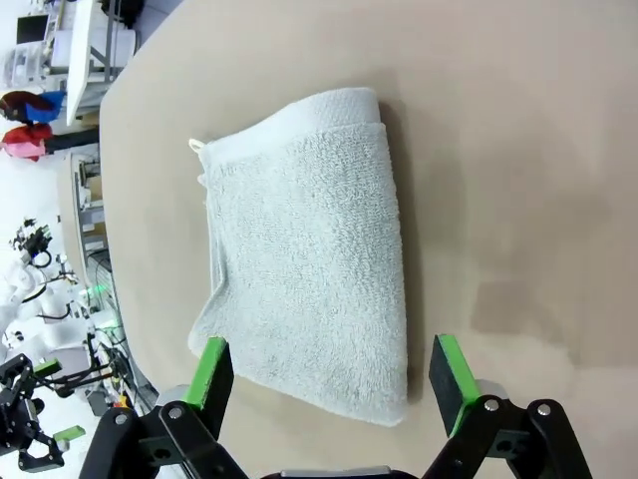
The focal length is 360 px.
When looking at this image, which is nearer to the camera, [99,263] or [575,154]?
[575,154]

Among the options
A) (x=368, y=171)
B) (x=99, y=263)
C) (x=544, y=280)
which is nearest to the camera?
(x=544, y=280)

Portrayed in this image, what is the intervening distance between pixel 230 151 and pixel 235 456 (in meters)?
0.374

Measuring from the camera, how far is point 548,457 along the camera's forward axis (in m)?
0.072

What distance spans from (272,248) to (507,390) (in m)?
0.162

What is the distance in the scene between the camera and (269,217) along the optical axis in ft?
0.745

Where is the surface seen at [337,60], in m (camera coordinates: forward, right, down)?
(0.189, 0.010, -0.106)

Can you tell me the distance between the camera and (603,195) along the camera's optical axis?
0.109 metres

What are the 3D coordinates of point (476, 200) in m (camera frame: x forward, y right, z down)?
(0.150, 0.069, -0.020)

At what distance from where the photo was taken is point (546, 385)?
0.135 meters

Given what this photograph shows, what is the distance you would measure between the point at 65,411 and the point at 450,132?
4.133 meters

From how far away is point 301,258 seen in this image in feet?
0.697

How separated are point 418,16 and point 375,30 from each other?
2.7 cm

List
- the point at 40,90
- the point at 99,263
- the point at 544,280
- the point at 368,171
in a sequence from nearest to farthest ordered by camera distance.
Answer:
the point at 544,280 → the point at 368,171 → the point at 99,263 → the point at 40,90

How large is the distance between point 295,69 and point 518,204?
0.158m

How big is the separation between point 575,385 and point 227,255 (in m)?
0.246

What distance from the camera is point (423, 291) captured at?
17.8 cm

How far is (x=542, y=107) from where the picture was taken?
120 millimetres

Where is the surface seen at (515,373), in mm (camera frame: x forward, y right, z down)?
(146, 92, 60)

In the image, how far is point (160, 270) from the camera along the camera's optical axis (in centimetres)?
45.0

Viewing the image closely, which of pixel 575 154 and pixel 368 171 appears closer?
pixel 575 154

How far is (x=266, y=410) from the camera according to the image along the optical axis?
314 millimetres

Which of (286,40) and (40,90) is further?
(40,90)
